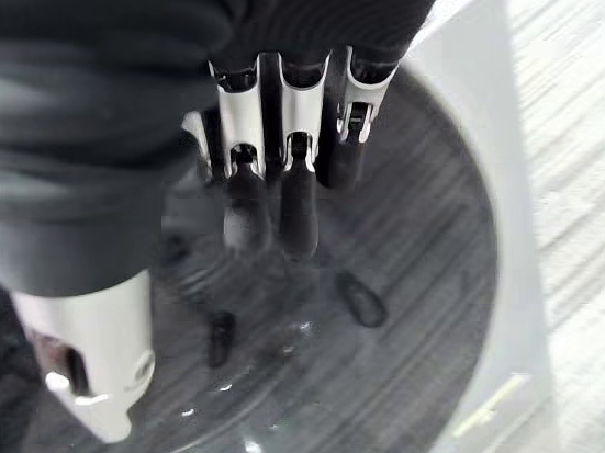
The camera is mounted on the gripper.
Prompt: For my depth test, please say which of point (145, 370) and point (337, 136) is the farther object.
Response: Point (337, 136)

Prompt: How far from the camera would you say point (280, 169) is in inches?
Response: 5 inches

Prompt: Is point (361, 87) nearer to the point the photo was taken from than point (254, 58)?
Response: No

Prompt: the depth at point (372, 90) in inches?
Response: 4 inches

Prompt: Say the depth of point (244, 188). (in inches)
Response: 5 inches

